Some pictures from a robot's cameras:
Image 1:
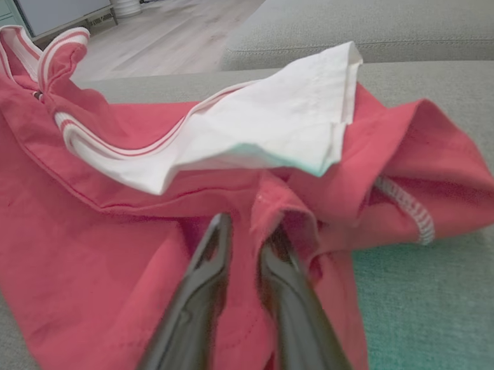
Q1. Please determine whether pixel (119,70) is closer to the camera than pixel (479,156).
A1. Nope

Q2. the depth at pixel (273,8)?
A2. 26.6in

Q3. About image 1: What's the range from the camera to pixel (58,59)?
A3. 7.0in

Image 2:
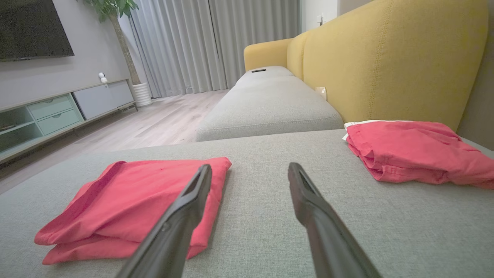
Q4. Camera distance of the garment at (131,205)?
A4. 8.5in

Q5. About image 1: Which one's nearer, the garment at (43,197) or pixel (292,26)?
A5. The garment at (43,197)

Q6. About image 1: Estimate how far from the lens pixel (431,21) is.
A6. 19.3in

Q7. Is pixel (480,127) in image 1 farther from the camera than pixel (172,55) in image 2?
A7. Nope

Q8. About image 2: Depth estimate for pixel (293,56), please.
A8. 74.5in

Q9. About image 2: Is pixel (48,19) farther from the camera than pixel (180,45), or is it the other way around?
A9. Pixel (180,45)

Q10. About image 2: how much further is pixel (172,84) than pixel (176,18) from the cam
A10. 21.9in

